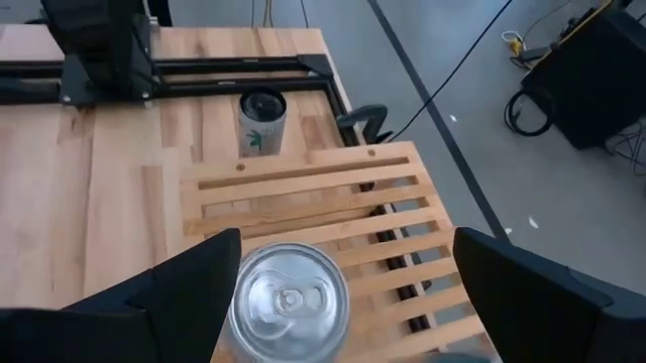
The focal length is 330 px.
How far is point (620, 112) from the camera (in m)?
1.77
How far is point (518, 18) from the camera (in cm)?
275.0
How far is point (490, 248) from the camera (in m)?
0.09
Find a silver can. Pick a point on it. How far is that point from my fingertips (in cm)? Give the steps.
Where the fingertips would meet: pixel (352, 239), depth ≈ 10.9 cm
Silver can: pixel (263, 105), depth ≈ 38.3 cm
Forward = object depth - fingertip depth = 38.3 - 10.9 = 27.4 cm
Right of the fingertips ≈ -7.7 cm
Down from the fingertips ≈ -11.0 cm
Straight-line distance = sqrt(forward^2 + right^2 + down^2) = sqrt(27.4^2 + (-7.7)^2 + (-11.0)^2) = 30.5 cm
